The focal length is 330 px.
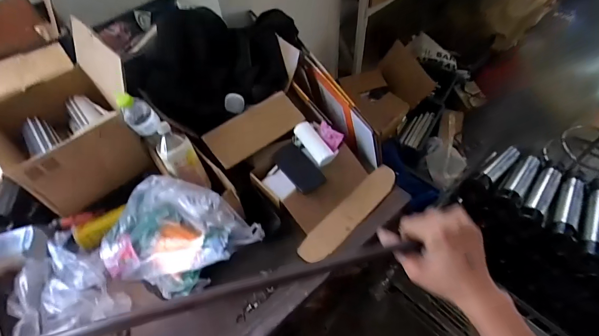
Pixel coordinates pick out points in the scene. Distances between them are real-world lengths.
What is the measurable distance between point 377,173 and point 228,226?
17.58 inches

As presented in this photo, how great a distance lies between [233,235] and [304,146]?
0.33 m

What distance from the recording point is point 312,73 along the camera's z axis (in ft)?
3.43

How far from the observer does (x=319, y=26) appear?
182.7cm

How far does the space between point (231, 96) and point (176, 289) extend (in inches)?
20.66

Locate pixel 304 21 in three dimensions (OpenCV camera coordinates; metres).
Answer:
(0.026, -0.808, 1.809)

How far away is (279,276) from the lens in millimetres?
809

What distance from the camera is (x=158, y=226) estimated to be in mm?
810

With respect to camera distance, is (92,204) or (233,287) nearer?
(233,287)

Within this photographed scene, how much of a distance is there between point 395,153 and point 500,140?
50.6 cm

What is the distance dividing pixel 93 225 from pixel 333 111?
0.75 m

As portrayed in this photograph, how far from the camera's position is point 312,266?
31.58 inches

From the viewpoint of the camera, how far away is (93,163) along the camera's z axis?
2.664ft

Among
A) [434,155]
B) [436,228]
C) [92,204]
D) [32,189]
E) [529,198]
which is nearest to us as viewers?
[436,228]

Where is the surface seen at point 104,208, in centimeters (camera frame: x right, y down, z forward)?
(-54.2, 11.2, 90.9)

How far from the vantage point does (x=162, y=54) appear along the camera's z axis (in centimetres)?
92.8

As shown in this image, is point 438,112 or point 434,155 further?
point 438,112

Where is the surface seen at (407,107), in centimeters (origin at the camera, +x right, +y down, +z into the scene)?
(56.2, -31.2, 170.1)

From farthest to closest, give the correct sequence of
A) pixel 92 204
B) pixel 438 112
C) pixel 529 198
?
1. pixel 438 112
2. pixel 529 198
3. pixel 92 204

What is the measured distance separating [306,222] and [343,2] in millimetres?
1387

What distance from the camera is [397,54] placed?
180.4cm

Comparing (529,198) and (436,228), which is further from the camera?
(529,198)

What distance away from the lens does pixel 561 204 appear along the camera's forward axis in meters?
1.00
